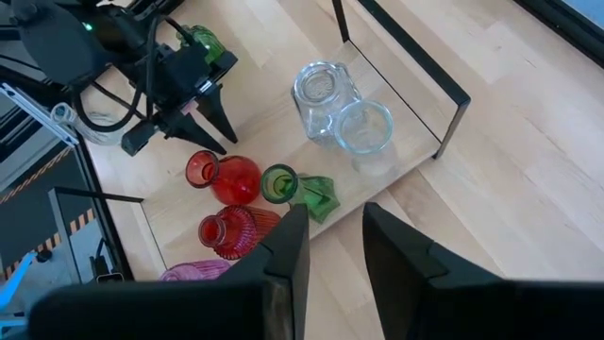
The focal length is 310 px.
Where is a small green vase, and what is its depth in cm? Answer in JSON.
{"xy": [288, 187], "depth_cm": 27.5}
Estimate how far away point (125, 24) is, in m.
0.326
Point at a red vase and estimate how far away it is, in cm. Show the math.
Pixel: (231, 175)
Endpoints: (219, 200), (226, 157)
Span in pixels = sqrt((226 - 219)^2 + (200 - 157)^2) = 44 px
True span: about 4.6 cm
Distance from the camera = focal length * true span / span in pixels = 310 * 4.6 / 44 = 32.4 cm
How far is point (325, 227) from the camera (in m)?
0.381
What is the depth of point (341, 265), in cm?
40.7
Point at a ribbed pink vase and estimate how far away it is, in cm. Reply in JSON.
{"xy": [206, 269], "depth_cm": 36.2}
